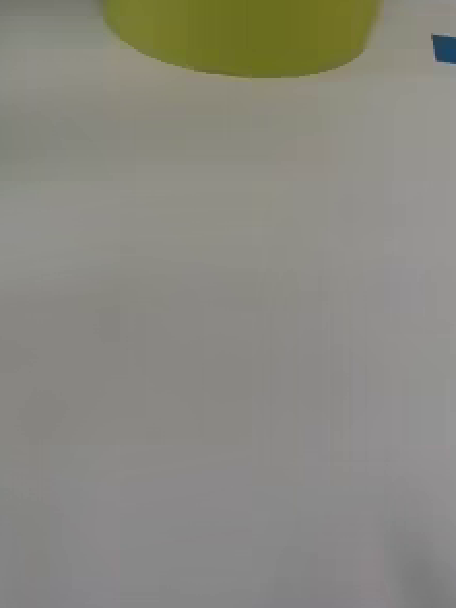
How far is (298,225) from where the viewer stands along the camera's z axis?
316mm

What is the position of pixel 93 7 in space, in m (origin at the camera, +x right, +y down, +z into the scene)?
(-0.078, -0.172, 0.450)

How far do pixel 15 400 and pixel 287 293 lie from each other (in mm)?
100

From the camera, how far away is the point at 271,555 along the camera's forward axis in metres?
0.214

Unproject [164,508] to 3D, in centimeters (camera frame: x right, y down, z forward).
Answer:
(-1.7, 5.2, 22.0)

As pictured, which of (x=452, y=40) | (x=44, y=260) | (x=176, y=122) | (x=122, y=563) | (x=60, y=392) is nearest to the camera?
(x=122, y=563)

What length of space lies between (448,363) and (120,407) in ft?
0.351

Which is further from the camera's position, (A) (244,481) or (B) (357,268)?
(B) (357,268)

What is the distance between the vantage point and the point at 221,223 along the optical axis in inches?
12.30

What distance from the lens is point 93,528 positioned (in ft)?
0.702

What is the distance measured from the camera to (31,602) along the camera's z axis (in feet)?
0.652

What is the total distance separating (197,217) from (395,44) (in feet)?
0.694

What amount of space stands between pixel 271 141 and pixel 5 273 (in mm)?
141

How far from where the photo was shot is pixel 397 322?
281mm

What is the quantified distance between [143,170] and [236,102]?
0.076m

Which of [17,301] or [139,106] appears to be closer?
[17,301]

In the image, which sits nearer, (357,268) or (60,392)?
(60,392)

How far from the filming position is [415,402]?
0.255m

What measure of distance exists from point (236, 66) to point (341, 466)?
0.771 feet

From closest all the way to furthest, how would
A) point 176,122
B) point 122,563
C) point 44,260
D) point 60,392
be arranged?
point 122,563, point 60,392, point 44,260, point 176,122

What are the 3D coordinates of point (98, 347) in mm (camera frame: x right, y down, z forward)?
(-41, 13, 259)

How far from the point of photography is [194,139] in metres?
0.356

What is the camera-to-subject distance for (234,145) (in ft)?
1.162
